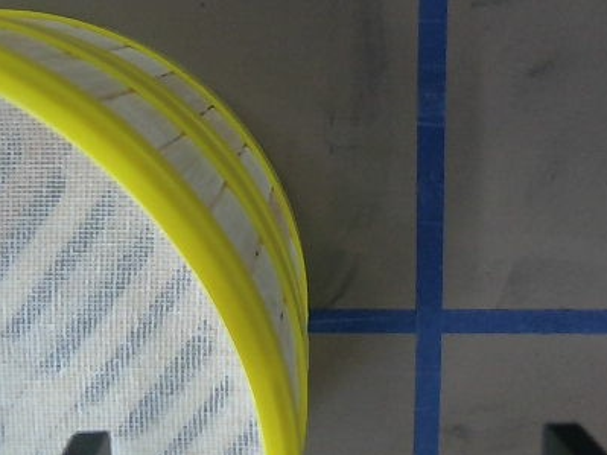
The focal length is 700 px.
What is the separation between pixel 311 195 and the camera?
0.265 metres

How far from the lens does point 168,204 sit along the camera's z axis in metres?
0.141

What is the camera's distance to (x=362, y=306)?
10.90 inches

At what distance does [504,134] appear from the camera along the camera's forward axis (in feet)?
0.843

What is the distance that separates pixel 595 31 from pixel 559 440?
0.161 meters

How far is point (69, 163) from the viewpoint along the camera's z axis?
17.6 centimetres

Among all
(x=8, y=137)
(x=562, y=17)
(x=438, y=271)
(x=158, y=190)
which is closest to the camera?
(x=158, y=190)

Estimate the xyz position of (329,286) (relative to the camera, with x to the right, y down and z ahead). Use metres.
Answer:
(0.010, 0.023, 0.276)

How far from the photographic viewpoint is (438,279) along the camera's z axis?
0.273m

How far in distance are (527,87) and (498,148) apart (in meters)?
0.024

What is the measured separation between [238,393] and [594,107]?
6.38 inches

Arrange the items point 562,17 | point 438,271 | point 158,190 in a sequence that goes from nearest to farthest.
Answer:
point 158,190
point 562,17
point 438,271

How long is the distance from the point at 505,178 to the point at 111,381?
0.156m

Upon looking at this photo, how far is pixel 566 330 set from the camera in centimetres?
27.7

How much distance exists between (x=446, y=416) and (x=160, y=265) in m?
0.156

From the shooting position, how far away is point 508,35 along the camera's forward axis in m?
0.247

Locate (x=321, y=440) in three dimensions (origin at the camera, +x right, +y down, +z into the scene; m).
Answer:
(0.007, 0.086, 0.293)

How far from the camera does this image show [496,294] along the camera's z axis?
0.274 m

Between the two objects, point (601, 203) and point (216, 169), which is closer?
point (216, 169)

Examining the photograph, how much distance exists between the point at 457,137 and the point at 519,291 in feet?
0.211

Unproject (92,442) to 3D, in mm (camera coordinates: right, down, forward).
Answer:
(-42, 42, 140)

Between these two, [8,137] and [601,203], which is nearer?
[8,137]

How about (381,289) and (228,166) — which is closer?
(228,166)
